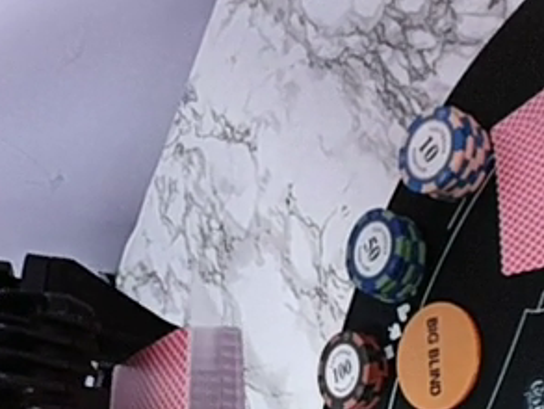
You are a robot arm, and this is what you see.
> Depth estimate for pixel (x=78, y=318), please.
Looks like 5.2 inches.
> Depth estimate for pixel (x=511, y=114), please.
Looks like 10.7 inches.
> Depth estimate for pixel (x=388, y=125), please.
Looks like 13.8 inches.
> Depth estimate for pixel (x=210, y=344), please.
Looks like 7.6 inches.
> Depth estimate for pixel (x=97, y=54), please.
Looks like 24.7 inches.
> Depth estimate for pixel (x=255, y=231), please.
Looks like 17.6 inches.
